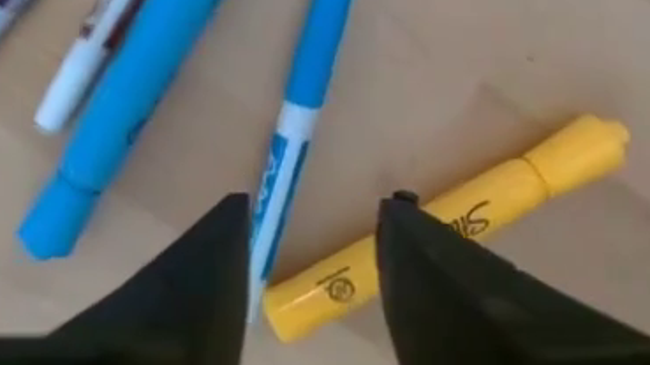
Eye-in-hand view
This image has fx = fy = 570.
From the wrist cam's point of view, where is the thin blue-and-white marker at x=303, y=97 relative to the gripper's aim, horizontally and vertically?
Answer: left: 0.1 cm; up: 0.6 cm
Quick one: is the thick blue marker at x=141, y=76 leftward of the tool tip?
Answer: yes
Distance from the jaw tips to the thick blue marker at x=141, y=76 along the approach axis?
Answer: approx. 6.1 cm
how far ahead of the gripper tips is the thin blue-and-white marker at x=303, y=97 along its axis
Answer: approx. 6.6 cm
